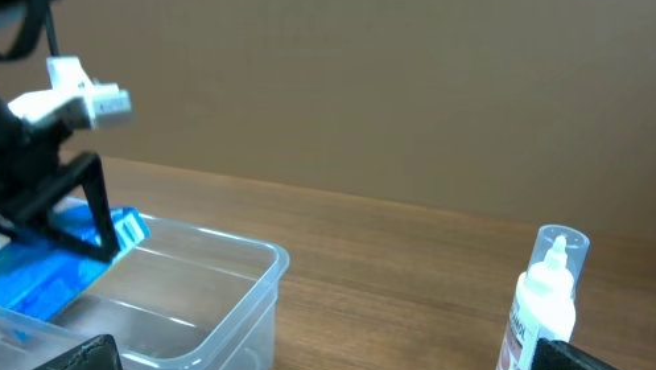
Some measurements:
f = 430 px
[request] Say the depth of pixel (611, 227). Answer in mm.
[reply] Approx. 560 mm.
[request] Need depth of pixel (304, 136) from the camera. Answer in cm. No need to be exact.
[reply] Approx. 65 cm.
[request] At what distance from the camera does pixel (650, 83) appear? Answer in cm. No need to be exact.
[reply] Approx. 49 cm.
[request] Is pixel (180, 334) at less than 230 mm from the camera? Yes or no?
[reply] No.
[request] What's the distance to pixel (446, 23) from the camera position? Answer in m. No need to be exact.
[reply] Approx. 0.53 m.
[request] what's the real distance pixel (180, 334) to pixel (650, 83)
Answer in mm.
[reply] Approx. 574 mm.
